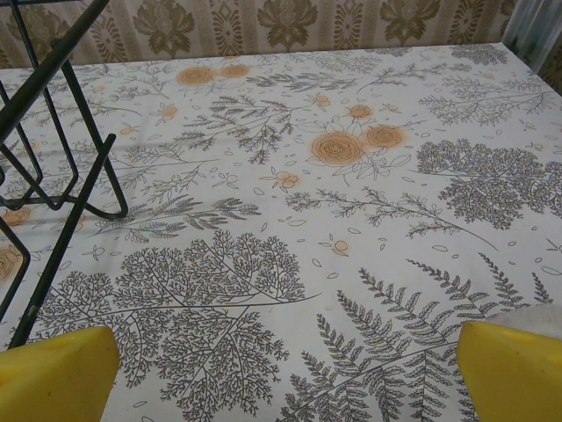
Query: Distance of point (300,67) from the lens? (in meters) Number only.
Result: 0.359
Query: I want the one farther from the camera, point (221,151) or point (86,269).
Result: point (221,151)
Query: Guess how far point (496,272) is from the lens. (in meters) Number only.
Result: 0.193
